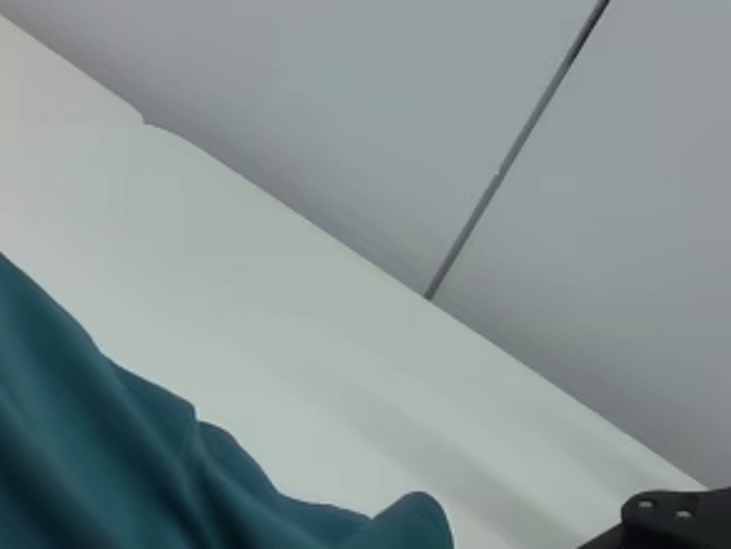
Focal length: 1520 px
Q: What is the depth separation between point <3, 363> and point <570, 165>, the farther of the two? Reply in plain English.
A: My estimate is 40.2 centimeters.
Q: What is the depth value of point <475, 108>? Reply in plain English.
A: Estimated at 89.2 centimeters.
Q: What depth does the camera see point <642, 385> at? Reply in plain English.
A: I'd estimate 87.3 centimeters.
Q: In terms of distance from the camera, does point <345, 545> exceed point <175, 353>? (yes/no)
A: No
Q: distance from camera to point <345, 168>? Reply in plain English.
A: I'd say 92.2 centimeters.
